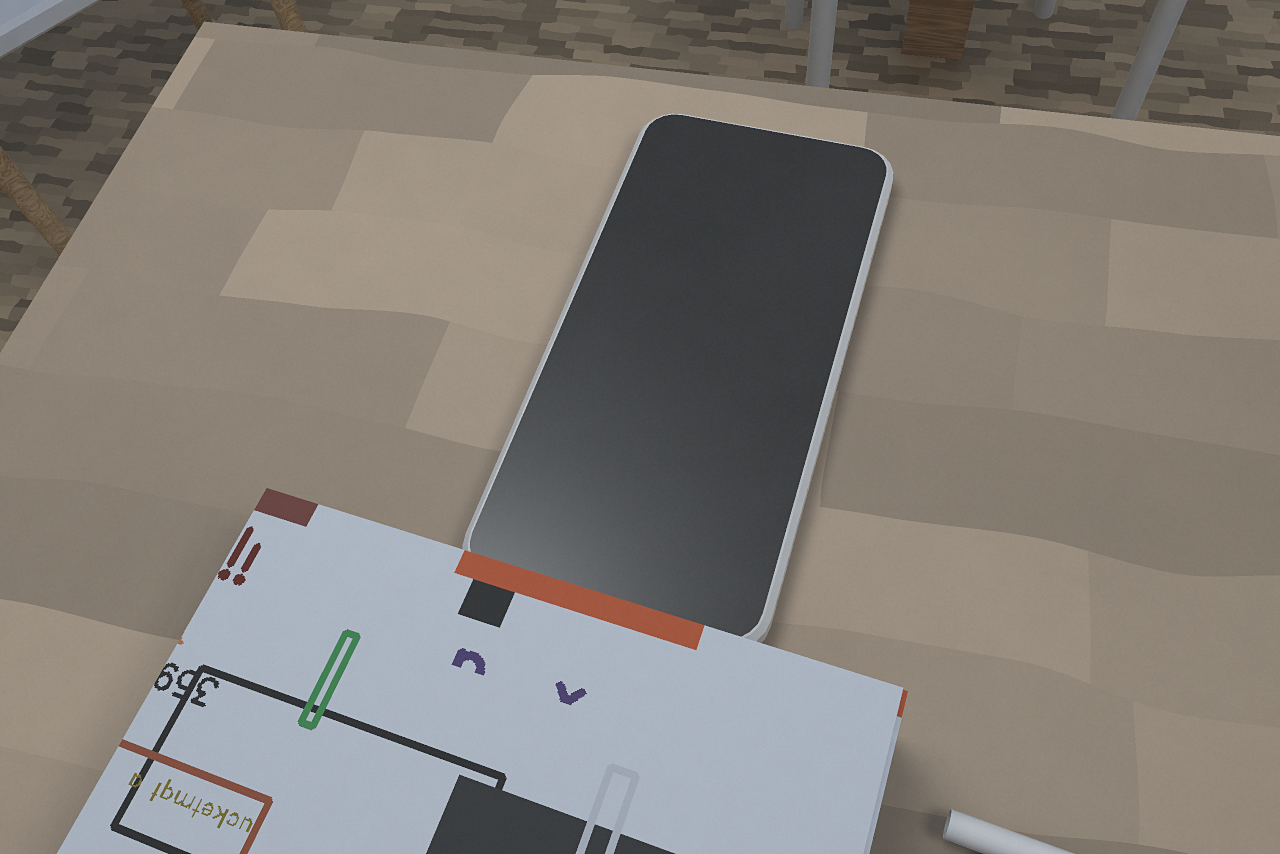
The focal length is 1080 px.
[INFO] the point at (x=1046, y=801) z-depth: 21.5 cm
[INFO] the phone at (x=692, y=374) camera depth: 26.1 cm
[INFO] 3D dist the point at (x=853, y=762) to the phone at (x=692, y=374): 10.4 cm
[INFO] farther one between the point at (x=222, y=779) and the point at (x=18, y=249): the point at (x=18, y=249)
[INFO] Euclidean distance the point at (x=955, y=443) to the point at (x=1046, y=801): 8.2 cm
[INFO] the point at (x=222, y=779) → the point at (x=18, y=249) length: 163.2 cm
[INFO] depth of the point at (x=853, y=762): 19.1 cm
